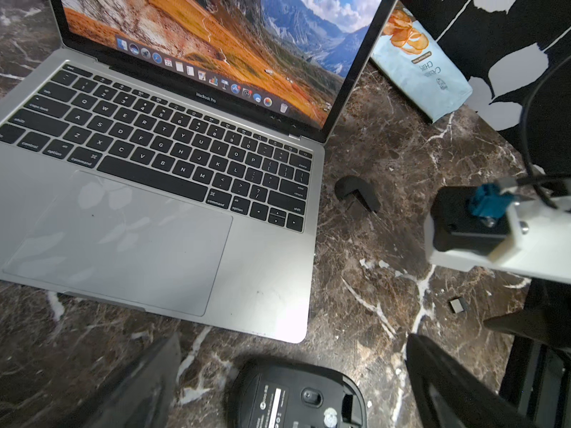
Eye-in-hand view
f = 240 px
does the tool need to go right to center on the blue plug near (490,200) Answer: yep
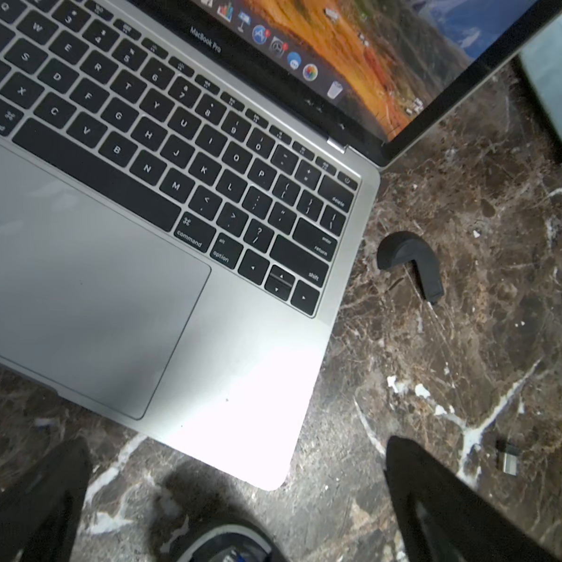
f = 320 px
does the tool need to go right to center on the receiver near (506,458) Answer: yep
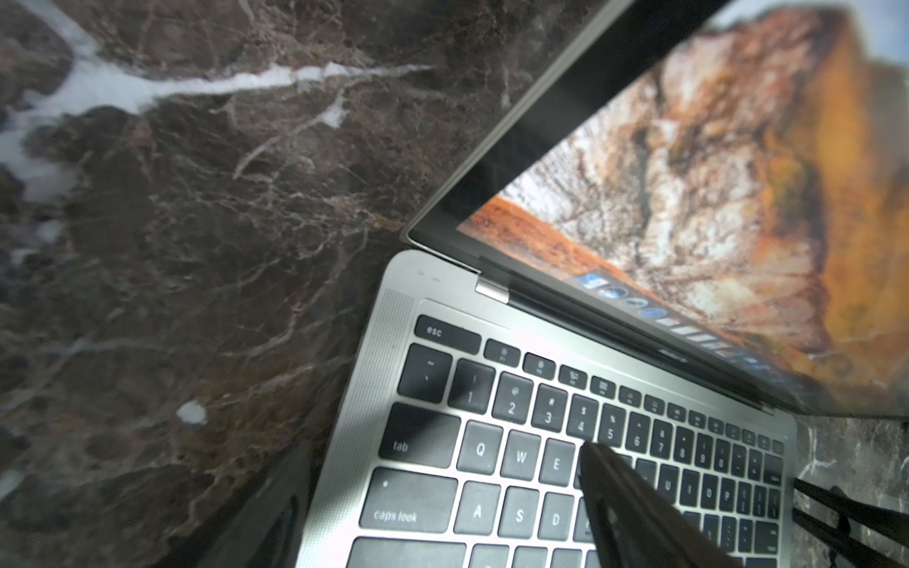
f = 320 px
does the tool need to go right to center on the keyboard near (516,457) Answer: yep
